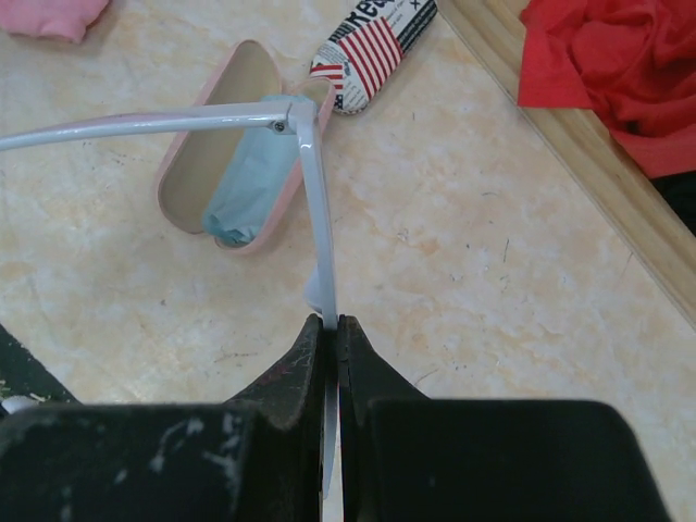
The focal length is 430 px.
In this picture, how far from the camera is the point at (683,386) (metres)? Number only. 0.412
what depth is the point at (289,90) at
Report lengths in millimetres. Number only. 377
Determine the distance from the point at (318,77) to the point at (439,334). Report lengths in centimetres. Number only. 23.7
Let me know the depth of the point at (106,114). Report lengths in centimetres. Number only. 33.6
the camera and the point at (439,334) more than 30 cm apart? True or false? true
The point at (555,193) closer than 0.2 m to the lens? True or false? false
